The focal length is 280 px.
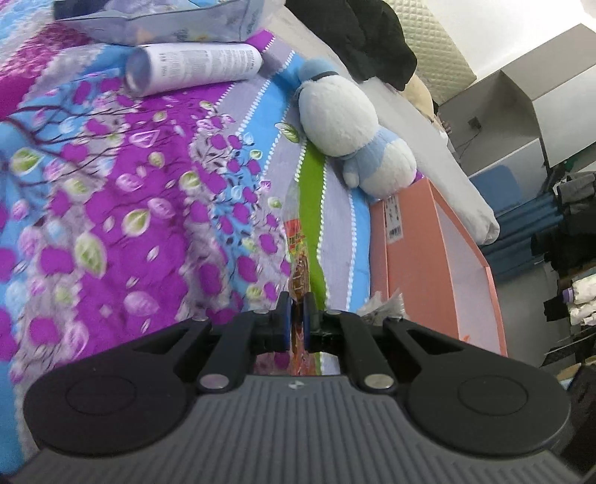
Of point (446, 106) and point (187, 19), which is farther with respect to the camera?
point (446, 106)

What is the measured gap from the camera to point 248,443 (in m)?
0.040

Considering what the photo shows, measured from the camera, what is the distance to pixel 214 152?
0.284m

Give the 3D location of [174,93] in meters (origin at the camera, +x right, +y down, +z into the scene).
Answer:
(-0.144, -0.166, 0.276)

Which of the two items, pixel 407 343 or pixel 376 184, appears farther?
pixel 376 184

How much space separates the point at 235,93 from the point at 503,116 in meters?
2.345

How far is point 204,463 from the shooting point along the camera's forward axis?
0.034 metres

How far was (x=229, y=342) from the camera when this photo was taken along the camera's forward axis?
79mm

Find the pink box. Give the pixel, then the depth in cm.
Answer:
(421, 253), 33.4 cm

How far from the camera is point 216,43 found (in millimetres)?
282

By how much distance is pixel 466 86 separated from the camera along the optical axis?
63.52 inches

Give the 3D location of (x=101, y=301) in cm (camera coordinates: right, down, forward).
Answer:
(-13.2, 4.5, 15.0)

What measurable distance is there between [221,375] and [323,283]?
236mm

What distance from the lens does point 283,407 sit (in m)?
0.051

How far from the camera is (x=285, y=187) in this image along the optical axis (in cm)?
34.3

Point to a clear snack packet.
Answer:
(295, 238)

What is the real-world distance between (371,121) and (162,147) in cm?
30.3

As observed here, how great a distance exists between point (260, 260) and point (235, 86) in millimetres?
259

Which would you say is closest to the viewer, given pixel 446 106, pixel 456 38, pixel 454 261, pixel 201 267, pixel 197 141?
pixel 201 267
